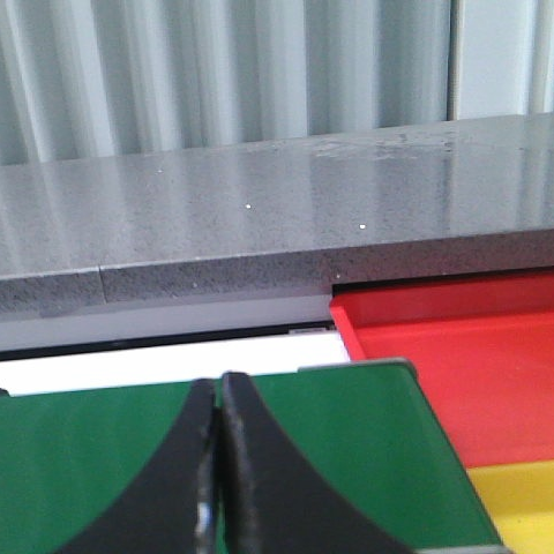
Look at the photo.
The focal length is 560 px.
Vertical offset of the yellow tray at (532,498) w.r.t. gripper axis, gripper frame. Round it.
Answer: Down 18 cm
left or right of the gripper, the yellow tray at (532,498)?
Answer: Right
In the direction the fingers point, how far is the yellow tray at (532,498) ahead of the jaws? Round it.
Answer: 17 cm
